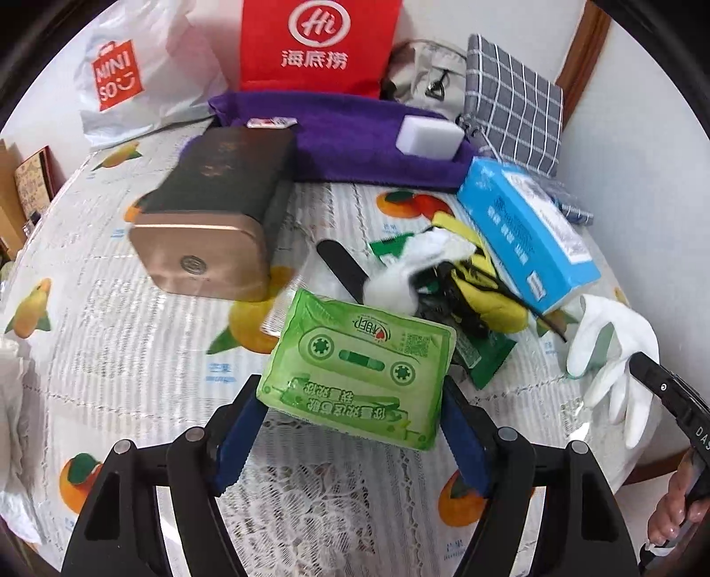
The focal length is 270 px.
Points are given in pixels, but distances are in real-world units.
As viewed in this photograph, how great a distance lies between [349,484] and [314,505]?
0.02 meters

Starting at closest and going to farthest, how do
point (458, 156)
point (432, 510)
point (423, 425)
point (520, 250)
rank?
point (423, 425) → point (432, 510) → point (520, 250) → point (458, 156)

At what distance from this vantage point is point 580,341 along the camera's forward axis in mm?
176

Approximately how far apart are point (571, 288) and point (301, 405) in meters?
0.21

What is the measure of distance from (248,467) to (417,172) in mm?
274

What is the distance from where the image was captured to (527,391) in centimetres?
16.5

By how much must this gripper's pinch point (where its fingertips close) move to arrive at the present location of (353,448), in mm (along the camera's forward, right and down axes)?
(0, 2, 39)

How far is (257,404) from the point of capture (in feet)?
0.32

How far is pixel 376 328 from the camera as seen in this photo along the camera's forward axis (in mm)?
105

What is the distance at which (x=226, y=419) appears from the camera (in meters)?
0.08

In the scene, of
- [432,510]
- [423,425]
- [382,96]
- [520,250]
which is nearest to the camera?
[423,425]

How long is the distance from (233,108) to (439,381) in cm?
39.4

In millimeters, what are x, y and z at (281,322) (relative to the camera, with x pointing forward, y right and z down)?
(158, -41, 8)

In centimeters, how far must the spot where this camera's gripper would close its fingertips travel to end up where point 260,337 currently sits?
6.0

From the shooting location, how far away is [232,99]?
27.0 cm

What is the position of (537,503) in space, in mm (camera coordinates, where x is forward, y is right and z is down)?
(121, 133, 138)

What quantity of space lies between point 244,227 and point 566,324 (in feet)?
0.94

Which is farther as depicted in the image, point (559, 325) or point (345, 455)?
point (559, 325)

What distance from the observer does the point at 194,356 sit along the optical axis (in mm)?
138

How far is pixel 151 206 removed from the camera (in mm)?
111

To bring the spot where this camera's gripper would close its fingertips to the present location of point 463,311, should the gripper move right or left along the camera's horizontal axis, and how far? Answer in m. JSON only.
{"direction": "right", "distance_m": 0.065}

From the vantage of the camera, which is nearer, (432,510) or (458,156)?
(432,510)

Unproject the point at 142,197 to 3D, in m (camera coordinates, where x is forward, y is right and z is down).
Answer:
(0.195, -0.206, -0.110)

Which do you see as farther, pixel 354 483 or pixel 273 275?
pixel 273 275

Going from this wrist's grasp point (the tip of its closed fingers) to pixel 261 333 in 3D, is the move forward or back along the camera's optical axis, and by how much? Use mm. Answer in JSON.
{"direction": "forward", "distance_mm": 23}

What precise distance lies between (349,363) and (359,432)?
0.03 m

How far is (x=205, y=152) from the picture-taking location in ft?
0.46
